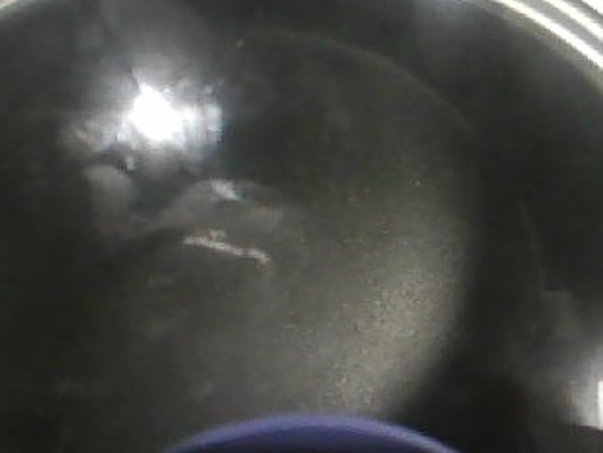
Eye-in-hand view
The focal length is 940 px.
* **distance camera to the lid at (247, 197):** 219 mm
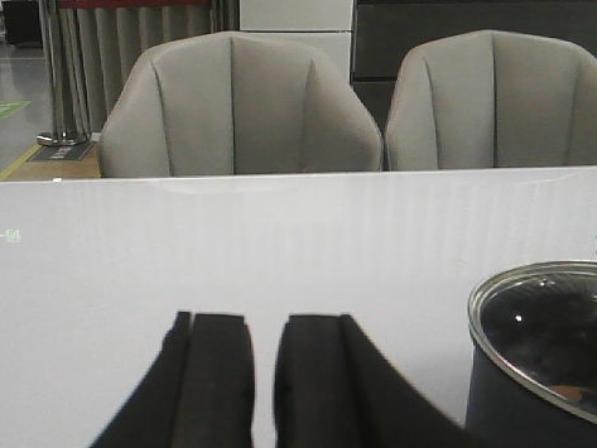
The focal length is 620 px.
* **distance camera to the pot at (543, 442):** 298 mm
